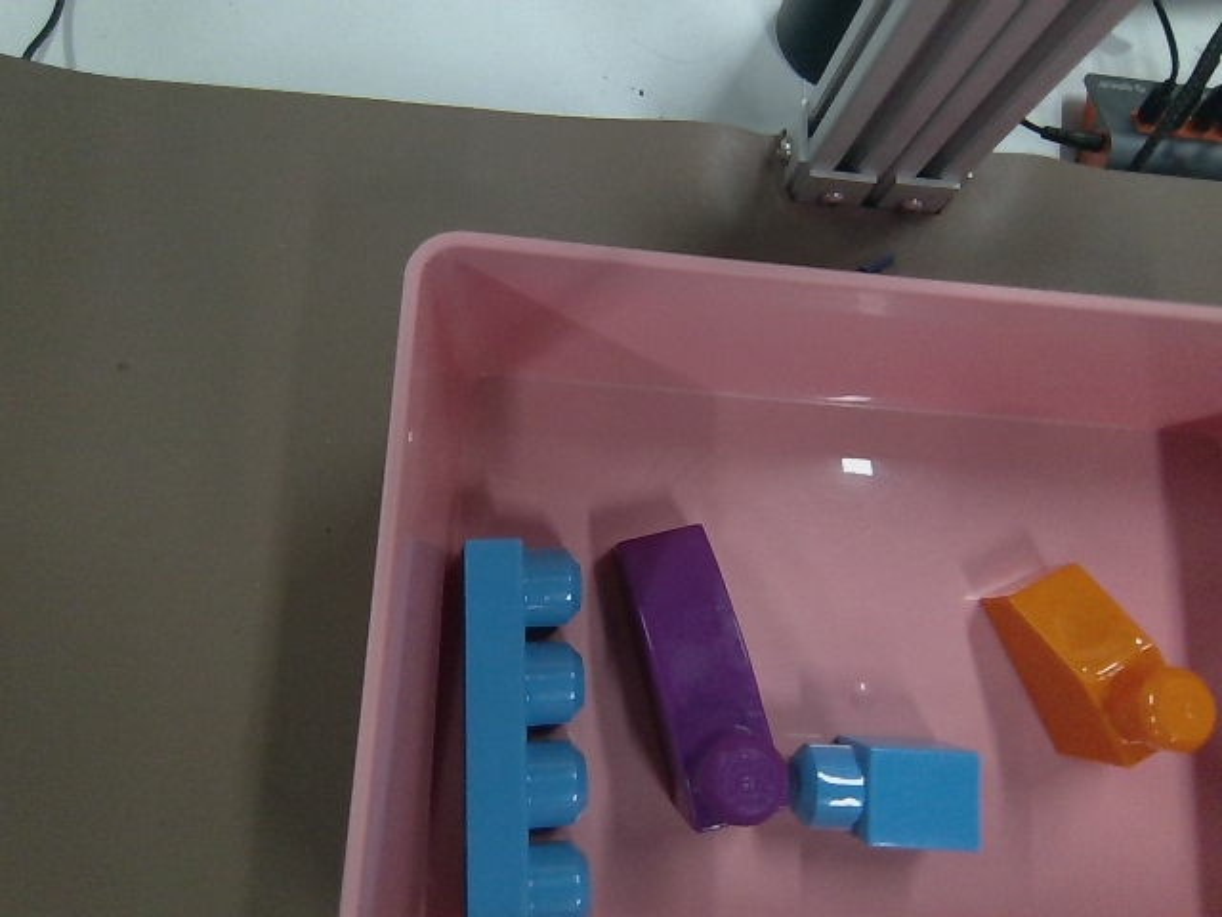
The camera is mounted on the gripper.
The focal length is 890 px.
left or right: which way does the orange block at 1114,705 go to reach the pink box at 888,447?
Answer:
left
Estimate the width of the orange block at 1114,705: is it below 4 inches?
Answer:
Yes
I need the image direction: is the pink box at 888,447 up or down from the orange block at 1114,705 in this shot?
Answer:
up
